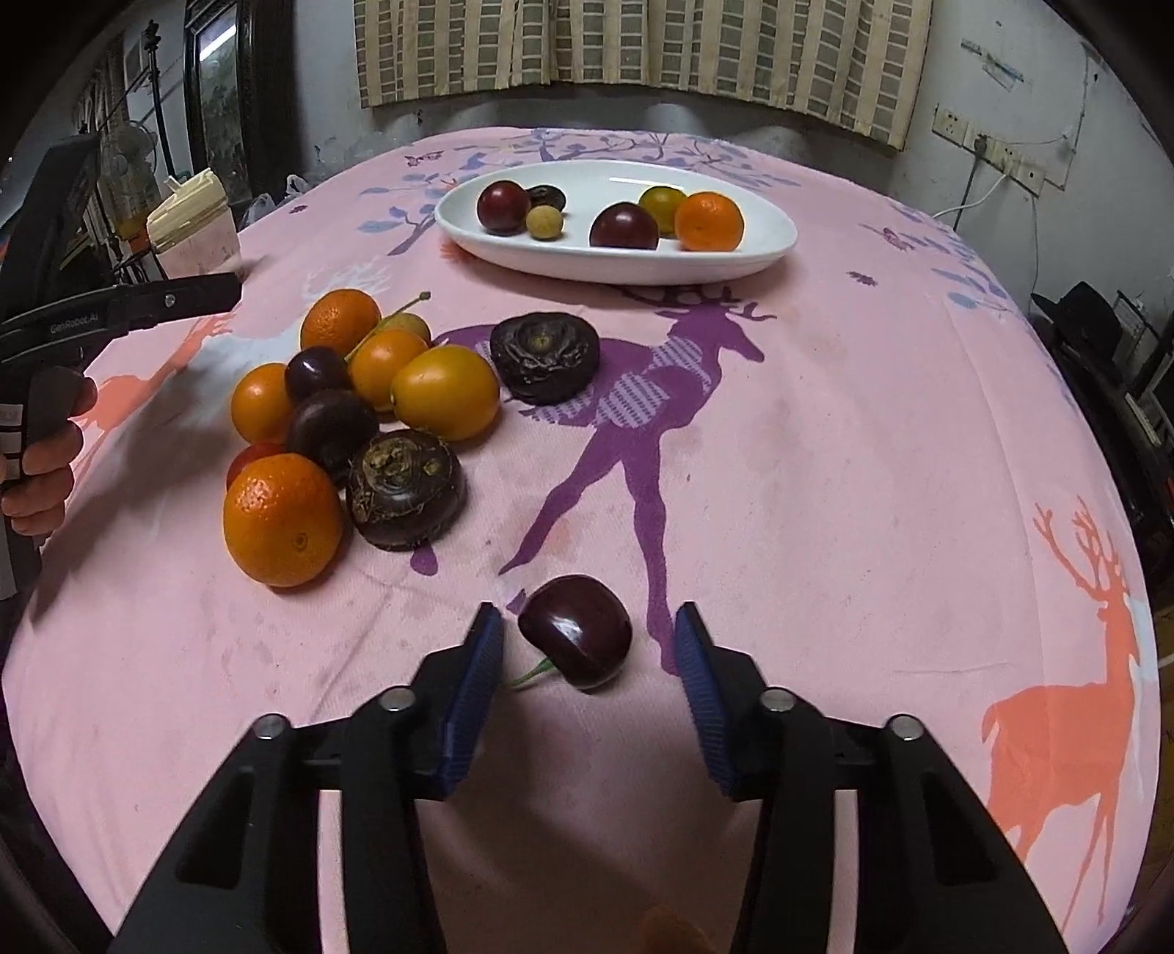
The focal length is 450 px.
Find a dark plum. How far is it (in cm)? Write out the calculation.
Position in the image: (572, 617)
Edge pixels: (520, 630), (632, 633)
Size in the image = sqrt((632 - 520)^2 + (633 - 630)^2) = 112 px
Actual size ≈ 2.9 cm
Distance from the camera = focal length * actual size / size in the image = 450 * 2.9 / 112 = 11.7 cm
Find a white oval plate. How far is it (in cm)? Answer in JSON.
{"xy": [593, 183], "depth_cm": 33.7}
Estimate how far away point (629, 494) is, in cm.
15.6
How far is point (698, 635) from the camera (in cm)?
10.2
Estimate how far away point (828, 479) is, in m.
0.157
